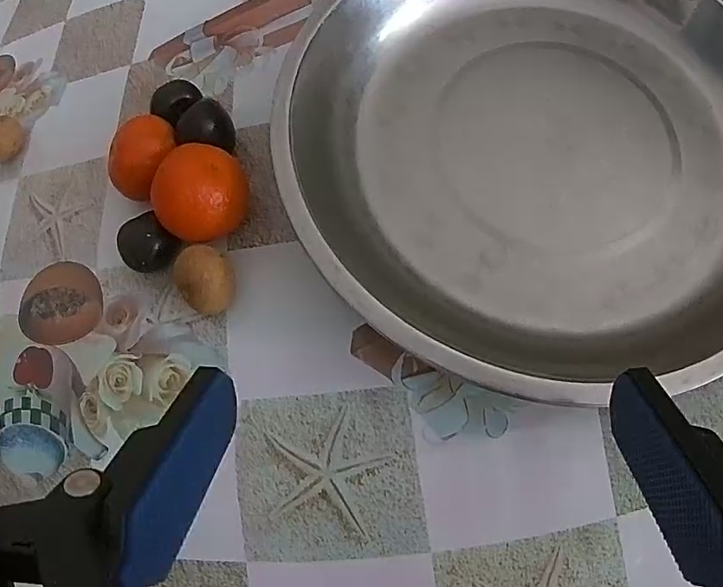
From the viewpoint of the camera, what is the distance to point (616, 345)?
180mm

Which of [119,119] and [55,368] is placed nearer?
[55,368]

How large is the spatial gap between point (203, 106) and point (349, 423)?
0.471 feet

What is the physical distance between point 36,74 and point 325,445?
0.955 ft

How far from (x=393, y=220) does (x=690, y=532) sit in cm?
16.3

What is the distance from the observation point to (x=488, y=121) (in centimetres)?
22.0

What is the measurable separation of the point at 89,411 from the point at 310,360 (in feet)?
0.33

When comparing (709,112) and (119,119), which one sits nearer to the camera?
(709,112)

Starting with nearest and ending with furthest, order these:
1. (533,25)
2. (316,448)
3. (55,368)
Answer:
(316,448)
(55,368)
(533,25)

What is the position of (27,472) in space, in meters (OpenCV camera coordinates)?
(-0.153, 0.085, 0.197)

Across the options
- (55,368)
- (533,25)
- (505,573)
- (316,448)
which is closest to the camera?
(505,573)

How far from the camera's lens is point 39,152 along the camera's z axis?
0.832 ft

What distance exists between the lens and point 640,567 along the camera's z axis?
0.507 feet

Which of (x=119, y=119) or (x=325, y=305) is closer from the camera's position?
(x=325, y=305)

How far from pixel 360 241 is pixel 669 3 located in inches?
7.92

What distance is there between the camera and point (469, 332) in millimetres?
183

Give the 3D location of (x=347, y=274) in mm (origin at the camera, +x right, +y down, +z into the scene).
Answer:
(-4, -6, 172)

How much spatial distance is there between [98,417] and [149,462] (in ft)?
0.47

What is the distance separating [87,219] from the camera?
0.23 meters

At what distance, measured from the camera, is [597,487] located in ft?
0.55

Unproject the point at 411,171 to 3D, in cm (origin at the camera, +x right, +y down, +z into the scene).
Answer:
(2.1, -5.1, 21.7)

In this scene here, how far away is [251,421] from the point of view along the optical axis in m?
0.20

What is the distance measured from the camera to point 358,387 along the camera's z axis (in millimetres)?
193
